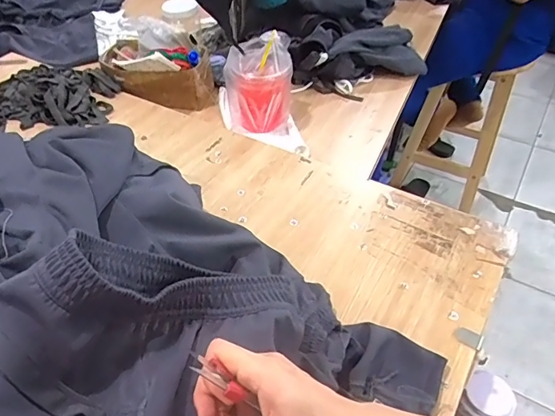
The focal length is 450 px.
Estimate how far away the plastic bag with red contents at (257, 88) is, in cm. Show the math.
Endpoints: (265, 32), (265, 133)
True size ~ 20.5 cm
Size in the image = 133 - 32 = 101 px
Depth = focal length * true size / size in the image = 450 * 20.5 / 101 = 91.3 cm
